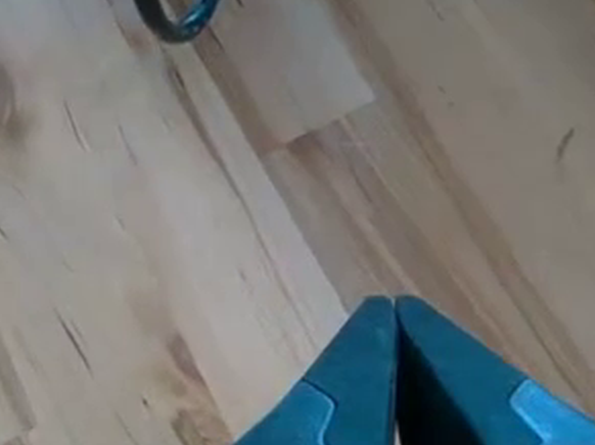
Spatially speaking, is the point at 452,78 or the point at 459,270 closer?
the point at 459,270

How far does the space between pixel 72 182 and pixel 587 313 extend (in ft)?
0.521

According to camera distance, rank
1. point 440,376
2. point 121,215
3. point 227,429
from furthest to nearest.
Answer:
point 121,215 > point 227,429 > point 440,376

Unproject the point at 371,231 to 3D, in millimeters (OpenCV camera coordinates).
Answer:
(22, 3, 199)

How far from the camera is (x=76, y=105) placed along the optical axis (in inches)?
8.41

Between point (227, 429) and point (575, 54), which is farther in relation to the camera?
point (575, 54)

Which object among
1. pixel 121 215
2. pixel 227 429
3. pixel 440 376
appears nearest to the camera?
pixel 440 376

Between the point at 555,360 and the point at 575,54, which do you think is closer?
the point at 555,360

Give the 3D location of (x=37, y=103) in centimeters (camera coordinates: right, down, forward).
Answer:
(-8.2, -3.8, 21.4)

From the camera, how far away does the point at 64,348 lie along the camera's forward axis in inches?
7.40

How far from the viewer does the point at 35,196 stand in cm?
20.3

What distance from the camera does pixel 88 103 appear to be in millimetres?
214

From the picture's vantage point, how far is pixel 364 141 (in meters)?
0.209

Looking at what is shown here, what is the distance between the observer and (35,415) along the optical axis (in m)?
0.182

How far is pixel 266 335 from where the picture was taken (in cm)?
18.9

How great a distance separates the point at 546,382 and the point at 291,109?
11.3 cm

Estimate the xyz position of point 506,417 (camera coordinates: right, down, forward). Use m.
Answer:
(0.021, 0.019, 0.065)

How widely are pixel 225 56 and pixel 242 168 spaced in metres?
0.041

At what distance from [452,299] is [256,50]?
0.103 metres

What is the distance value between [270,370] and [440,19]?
0.131m

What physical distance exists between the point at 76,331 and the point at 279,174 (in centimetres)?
7.4

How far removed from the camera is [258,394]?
18.4 centimetres

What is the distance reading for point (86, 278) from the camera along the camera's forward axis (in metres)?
0.195
